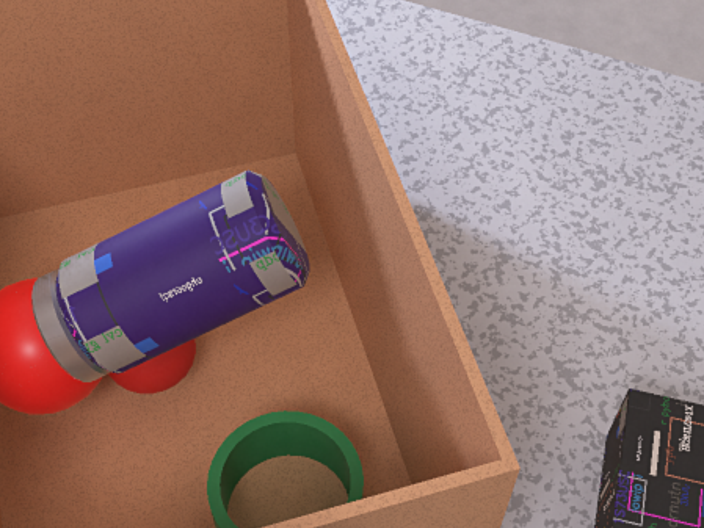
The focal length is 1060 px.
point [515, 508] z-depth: 663 millimetres.
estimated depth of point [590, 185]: 810 millimetres.
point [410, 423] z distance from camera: 625 millimetres.
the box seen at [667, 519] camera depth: 587 millimetres.
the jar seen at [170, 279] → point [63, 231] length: 262 millimetres.
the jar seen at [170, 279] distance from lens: 547 millimetres.
